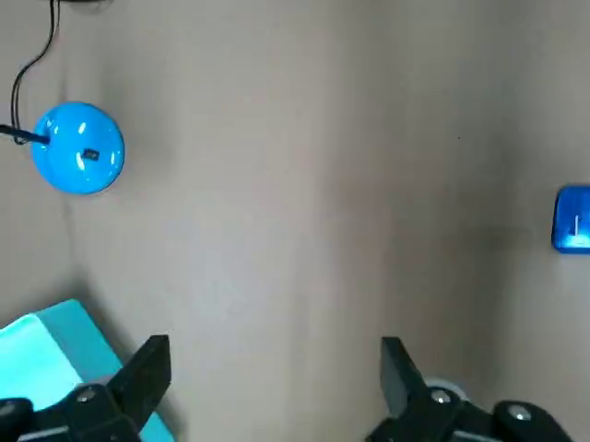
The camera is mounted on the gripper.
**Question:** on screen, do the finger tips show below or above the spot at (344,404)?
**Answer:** above

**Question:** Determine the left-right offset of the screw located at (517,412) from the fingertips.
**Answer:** 0.065 metres right

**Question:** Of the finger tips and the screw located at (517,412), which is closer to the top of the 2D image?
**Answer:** the finger tips

